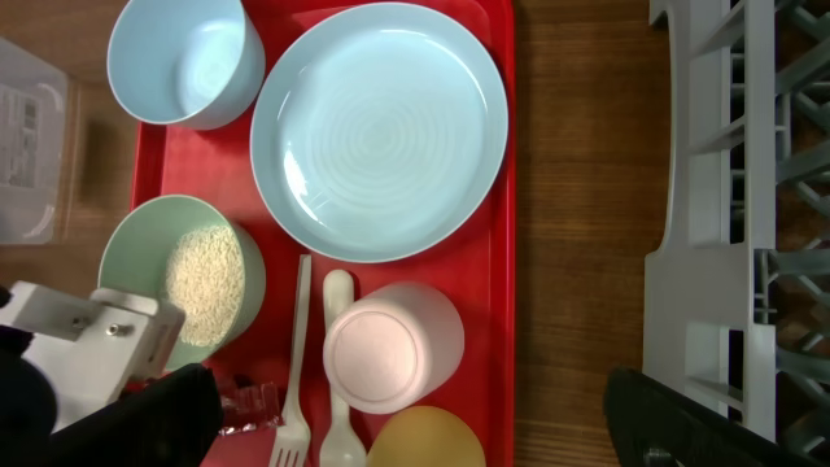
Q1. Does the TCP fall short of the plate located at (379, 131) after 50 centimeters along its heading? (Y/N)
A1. N.

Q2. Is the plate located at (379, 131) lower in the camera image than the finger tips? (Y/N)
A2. N.

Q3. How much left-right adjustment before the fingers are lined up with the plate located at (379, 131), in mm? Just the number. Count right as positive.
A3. -25

